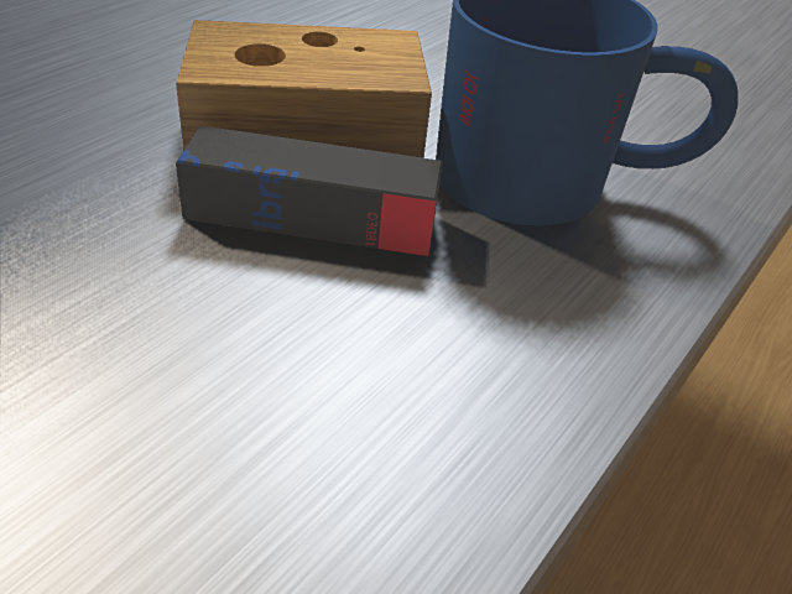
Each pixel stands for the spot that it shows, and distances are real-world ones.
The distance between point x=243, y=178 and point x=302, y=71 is 59 mm.
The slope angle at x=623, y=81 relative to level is 89 deg.
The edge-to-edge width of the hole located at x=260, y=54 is 21 mm.
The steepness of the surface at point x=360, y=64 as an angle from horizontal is 0 deg.
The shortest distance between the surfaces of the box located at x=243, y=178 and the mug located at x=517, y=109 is 14 mm.
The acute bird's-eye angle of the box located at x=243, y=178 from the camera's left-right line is 8 deg.
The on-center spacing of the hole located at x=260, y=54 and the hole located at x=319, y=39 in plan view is 30 mm.
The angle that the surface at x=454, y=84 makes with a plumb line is 1 deg.
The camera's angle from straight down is 48 deg.
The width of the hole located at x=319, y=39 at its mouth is 16 mm.
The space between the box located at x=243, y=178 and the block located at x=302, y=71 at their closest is 7 mm.
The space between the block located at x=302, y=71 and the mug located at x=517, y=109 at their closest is 5 mm.
